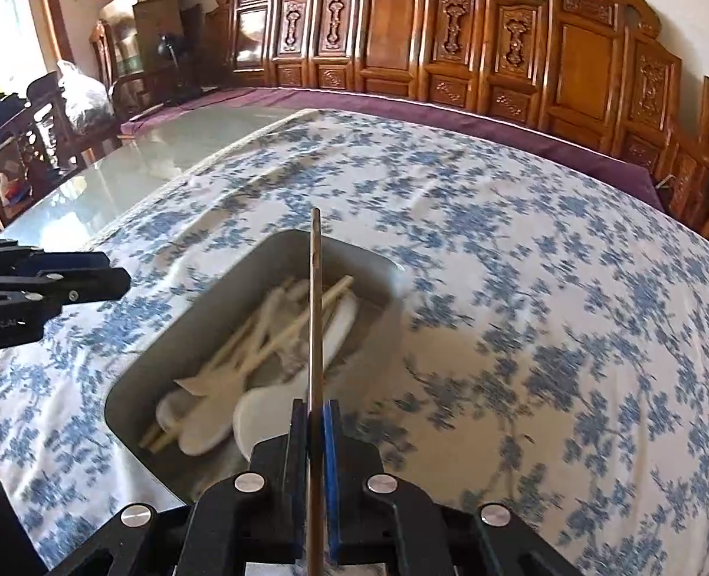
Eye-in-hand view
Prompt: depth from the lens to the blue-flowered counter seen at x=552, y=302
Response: 31.0 cm.

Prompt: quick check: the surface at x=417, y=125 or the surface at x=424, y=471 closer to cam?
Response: The surface at x=424, y=471.

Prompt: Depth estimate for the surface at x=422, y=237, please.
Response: 37.4 cm.

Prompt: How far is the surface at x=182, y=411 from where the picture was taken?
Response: 21.4 cm.

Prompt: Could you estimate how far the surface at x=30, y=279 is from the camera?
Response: 11.3 cm.

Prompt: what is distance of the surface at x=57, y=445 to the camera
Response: 19.9 cm.

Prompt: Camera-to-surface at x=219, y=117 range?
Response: 76.8 cm.

